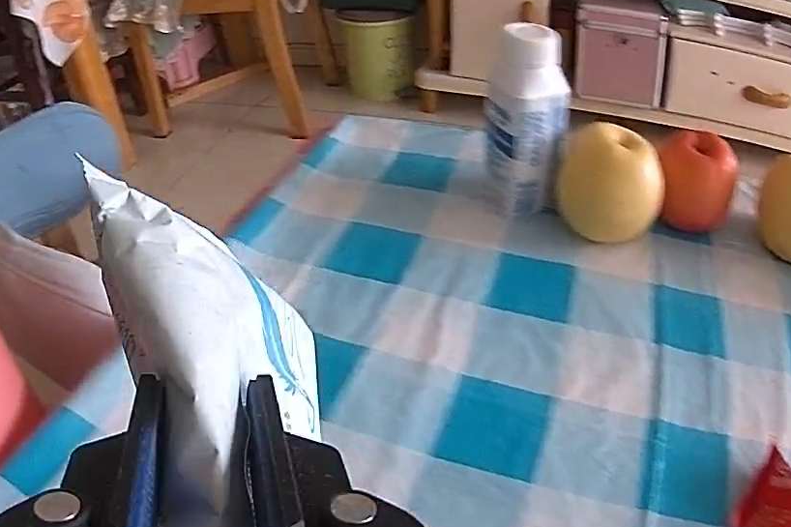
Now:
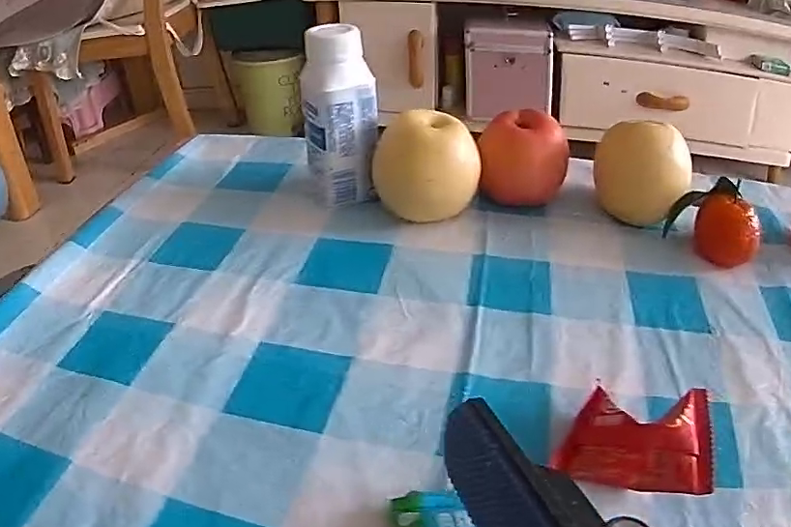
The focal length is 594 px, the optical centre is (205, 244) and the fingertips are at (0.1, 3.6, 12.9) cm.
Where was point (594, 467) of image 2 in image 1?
[765, 526]
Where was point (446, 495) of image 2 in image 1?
out of view
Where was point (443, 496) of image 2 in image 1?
out of view
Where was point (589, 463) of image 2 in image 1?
[762, 522]
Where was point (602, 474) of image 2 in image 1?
out of view
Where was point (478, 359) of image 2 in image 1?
[667, 404]
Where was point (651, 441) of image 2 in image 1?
out of view
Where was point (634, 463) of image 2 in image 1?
out of view
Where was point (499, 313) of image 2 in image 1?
[681, 354]
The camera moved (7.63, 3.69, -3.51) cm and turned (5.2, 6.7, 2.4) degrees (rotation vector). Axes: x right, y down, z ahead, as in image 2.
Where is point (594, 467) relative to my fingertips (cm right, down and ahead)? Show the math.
Same point in image 1: (765, 526)
Lens distortion: too large to triangulate
Depth by eye: about 21.1 cm
Right of the camera: about 17.5 cm
Down from the camera: about 10.0 cm
From the fingertips = (right, down, depth) - fingertips = (17.5, 10.0, 21.1) - (0.1, 3.6, 12.9) = (17.4, 6.4, 8.2) cm
Would closing now pinch that exact spot? no
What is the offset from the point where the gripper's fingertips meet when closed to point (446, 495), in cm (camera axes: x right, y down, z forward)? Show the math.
Same point in image 1: out of view, so can't triangulate
Depth by eye: about 22.1 cm
Right of the camera: about 10.2 cm
Down from the camera: about 10.7 cm
From the fingertips = (right, down, depth) - fingertips = (10.2, 10.7, 22.1) - (0.1, 3.6, 12.9) = (10.1, 7.1, 9.2) cm
Would closing now pinch that exact spot? no
